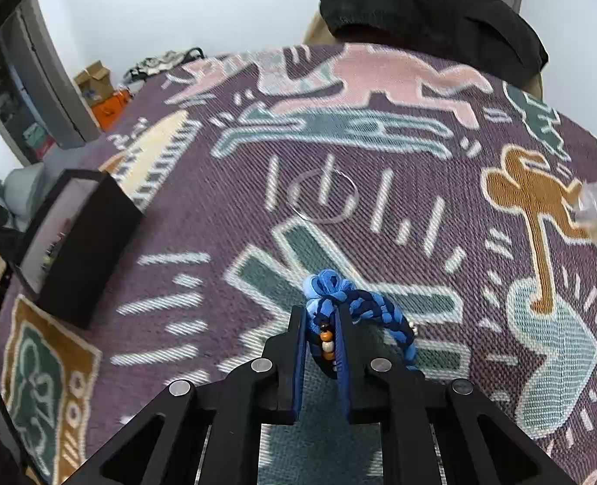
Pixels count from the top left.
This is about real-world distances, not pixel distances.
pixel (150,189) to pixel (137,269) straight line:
3.5 in.
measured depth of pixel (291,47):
11.9 in.
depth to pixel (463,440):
1.6 in.
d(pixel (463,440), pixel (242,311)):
5.4 in.
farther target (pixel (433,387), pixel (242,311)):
Pixel (242,311).
